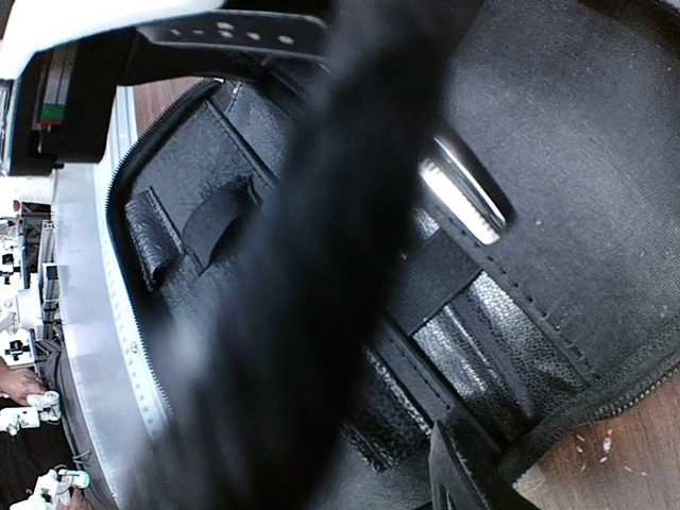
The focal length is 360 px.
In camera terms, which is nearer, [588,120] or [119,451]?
[588,120]

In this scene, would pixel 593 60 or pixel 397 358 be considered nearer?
pixel 593 60

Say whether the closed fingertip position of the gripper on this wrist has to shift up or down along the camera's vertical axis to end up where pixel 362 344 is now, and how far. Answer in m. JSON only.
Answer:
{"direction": "up", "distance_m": 0.026}

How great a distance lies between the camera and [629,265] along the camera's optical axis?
2.66 inches

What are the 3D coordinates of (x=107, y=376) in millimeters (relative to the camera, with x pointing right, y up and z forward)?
(-275, -143, 339)

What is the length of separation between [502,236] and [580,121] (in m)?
0.037

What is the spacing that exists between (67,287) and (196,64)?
1.924ft

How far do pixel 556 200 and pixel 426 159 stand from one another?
1.54 inches

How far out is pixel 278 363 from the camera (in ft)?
0.410

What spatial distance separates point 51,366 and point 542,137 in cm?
109.2

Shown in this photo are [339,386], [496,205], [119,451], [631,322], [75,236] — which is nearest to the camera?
[631,322]

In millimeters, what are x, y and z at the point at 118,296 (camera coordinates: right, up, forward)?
(-207, -40, 283)

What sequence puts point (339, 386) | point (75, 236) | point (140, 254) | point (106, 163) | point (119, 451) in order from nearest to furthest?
1. point (339, 386)
2. point (140, 254)
3. point (106, 163)
4. point (119, 451)
5. point (75, 236)

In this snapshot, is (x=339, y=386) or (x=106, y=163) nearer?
(x=339, y=386)

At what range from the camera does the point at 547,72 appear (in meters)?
0.076

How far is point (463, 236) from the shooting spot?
95 millimetres

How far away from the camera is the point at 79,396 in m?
0.519

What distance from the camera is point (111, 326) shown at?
309mm

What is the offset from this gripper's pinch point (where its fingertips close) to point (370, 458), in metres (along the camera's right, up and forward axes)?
(0.006, -0.011, 0.010)

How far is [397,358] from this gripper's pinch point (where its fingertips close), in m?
0.029

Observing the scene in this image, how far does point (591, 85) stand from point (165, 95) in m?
0.258

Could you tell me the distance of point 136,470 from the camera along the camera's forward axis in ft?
1.042

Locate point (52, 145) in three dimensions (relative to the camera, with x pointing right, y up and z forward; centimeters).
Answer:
(-7.6, 2.8, 7.0)

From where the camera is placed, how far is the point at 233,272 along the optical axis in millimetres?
136

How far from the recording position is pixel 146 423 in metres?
0.266

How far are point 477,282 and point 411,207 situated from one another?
2.9 cm

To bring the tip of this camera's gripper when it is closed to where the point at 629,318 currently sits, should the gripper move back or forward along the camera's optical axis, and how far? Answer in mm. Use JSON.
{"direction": "back", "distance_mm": 25}
